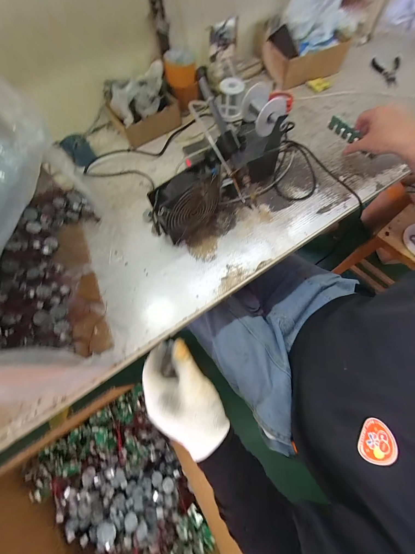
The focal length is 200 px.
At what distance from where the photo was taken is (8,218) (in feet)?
0.697

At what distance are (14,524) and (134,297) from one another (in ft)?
1.639

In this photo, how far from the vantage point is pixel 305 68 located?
0.551 m

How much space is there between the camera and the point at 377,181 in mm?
446

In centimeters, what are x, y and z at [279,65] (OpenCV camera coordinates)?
(18.7, -55.1, 52.8)

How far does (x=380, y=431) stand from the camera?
198 mm

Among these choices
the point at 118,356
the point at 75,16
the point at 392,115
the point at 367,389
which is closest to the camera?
the point at 367,389

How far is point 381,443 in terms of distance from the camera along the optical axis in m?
0.193

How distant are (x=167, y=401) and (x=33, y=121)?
0.429 m

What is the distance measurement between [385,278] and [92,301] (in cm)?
112.5

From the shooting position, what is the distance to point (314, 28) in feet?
1.838

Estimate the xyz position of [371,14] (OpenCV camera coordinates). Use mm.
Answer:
(472, -757, 586)

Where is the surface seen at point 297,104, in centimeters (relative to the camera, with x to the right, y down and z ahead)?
(24.3, -46.9, 55.2)

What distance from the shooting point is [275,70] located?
1.795 feet

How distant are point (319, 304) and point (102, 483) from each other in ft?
1.959

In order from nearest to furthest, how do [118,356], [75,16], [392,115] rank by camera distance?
[118,356], [392,115], [75,16]

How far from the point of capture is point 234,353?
42.9cm

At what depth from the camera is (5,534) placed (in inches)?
14.78

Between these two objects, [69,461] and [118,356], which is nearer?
[118,356]

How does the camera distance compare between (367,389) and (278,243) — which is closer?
(367,389)

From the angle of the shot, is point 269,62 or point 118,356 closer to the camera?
point 118,356

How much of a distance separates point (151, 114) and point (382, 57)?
679 mm

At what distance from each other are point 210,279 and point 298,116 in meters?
0.505
